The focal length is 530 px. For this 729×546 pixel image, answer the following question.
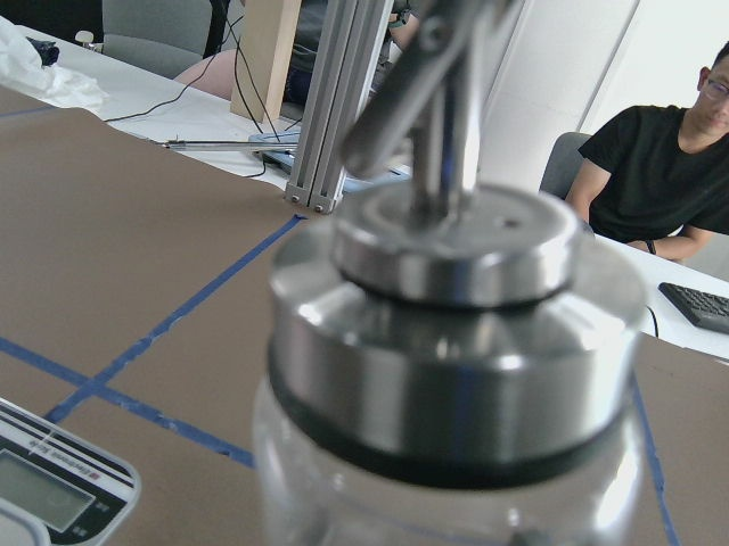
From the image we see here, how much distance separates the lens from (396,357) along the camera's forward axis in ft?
0.62

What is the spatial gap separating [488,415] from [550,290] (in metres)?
0.07

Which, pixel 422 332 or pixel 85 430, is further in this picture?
pixel 85 430

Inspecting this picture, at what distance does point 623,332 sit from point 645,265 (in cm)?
96.5

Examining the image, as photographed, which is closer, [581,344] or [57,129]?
[581,344]

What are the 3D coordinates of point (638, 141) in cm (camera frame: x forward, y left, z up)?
(162.7, -84.3, 40.2)

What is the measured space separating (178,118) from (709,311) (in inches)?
45.79

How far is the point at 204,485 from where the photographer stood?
0.980 feet

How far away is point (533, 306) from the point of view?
0.742 feet

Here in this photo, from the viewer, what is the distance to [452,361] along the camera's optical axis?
188mm

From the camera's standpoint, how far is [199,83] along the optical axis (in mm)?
1490

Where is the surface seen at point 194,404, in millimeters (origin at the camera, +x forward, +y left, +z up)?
(348, 113, -88)

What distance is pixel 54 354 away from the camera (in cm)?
35.2

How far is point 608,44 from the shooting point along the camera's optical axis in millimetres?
2173

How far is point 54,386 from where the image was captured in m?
0.33

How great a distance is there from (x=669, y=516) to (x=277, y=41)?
3.867 feet

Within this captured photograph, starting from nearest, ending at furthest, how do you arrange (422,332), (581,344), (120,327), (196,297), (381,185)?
(422,332) → (581,344) → (381,185) → (120,327) → (196,297)

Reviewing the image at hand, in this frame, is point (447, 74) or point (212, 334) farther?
point (212, 334)

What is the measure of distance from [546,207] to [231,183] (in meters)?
0.49

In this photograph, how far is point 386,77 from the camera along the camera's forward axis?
0.583ft

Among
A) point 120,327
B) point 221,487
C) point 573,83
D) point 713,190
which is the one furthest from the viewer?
point 573,83

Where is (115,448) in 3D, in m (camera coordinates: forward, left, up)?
(0.303, 0.144, -0.102)

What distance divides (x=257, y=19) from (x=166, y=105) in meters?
0.29
